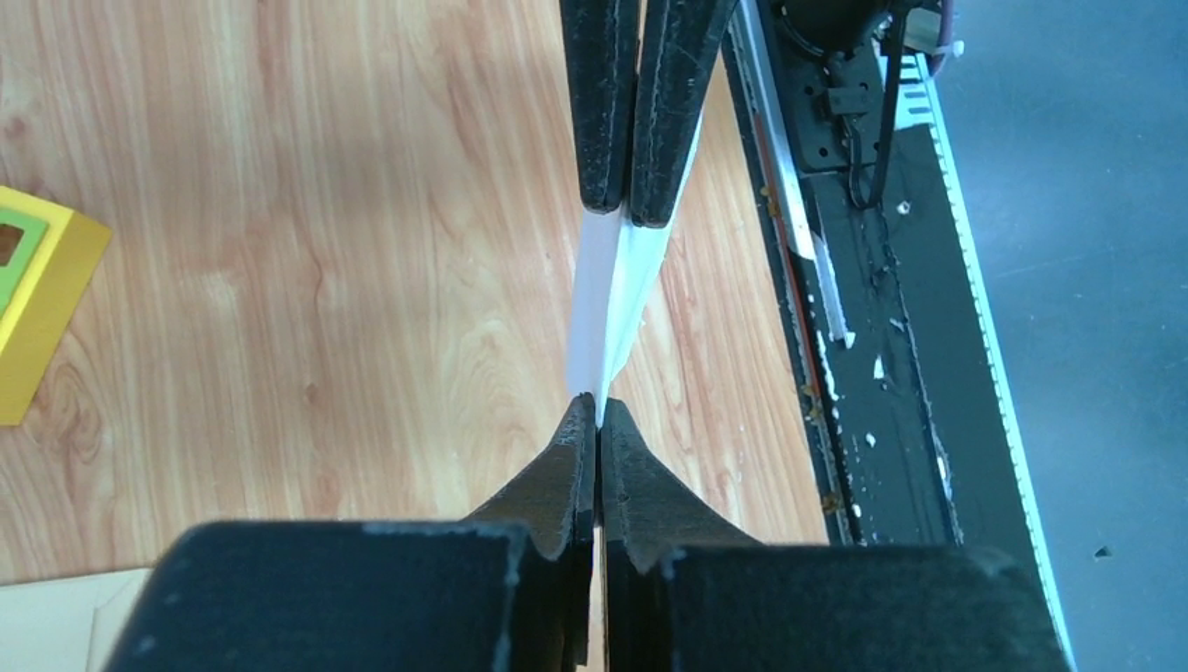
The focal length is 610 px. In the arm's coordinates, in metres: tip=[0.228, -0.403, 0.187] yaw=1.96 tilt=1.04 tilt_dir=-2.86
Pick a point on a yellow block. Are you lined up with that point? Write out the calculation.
Yellow block: pixel (59, 266)
Going straight down, the gripper lands at: (540, 419)
Gap right in the image ≈ -0.212 m
Gap up in the image ≈ 0.062 m
Image right, in the arm's axes = (cos(yaw), sin(yaw)) = (cos(1.96), sin(1.96)) = (-0.379, 0.925)
Image up, in the arm's axes = (-sin(yaw), cos(yaw)) = (-0.925, -0.379)
Move = gap right * image right + gap up * image up = -0.212 * (-0.379, 0.925) + 0.062 * (-0.925, -0.379) = (0.023, -0.220) m
Target = tip + move = (0.228, -0.403) + (0.023, -0.220) = (0.251, -0.623) m
Length of the move = sqrt(0.023^2 + (-0.220)^2) = 0.221 m
Lined up (within 0.02 m)? 0.221 >= 0.02, so no
